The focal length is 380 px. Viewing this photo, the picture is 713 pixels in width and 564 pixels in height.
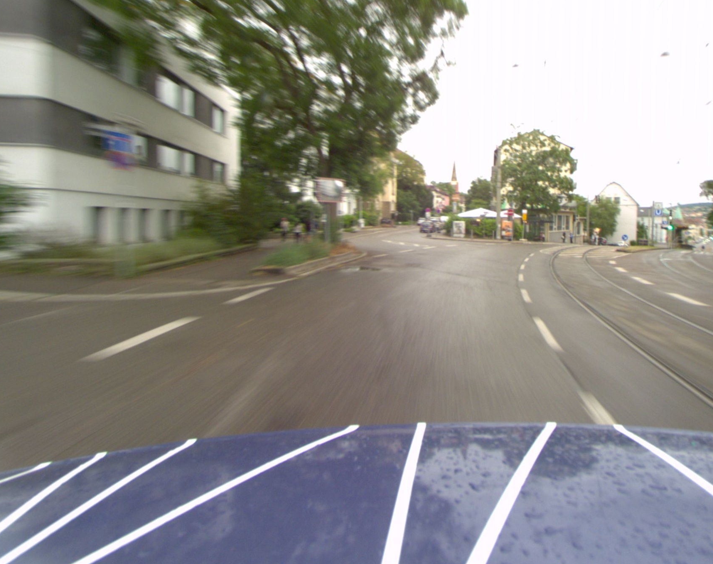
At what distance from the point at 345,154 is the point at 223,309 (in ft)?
34.2

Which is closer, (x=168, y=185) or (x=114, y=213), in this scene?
(x=114, y=213)

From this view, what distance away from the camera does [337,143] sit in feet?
47.3

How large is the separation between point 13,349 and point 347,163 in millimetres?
12547

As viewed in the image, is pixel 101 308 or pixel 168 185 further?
pixel 168 185

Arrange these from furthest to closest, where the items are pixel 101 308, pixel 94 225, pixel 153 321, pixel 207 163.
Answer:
pixel 207 163 > pixel 94 225 > pixel 101 308 > pixel 153 321

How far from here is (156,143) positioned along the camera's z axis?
18.2 m

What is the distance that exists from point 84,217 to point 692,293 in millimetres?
18615

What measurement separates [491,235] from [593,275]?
24.1m

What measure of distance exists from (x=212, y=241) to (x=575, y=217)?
54.6 meters

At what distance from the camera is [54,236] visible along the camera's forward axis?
1142cm

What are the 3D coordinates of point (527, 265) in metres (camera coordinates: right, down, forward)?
(6.47, -0.59, 13.54)

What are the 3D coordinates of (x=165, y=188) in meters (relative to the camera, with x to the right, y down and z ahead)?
(-8.54, -4.39, 19.04)

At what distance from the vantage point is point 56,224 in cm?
1341

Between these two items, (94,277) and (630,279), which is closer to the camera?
(94,277)

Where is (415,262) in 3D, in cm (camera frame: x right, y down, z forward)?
(243, -79, 1511)

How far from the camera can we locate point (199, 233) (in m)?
17.0

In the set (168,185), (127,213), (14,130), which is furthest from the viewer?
(168,185)

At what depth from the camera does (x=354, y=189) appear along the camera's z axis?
1705cm

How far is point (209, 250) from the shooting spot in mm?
14555

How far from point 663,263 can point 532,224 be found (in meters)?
26.9

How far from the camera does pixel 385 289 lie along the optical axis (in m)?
9.50

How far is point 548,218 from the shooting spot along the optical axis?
44.2 metres
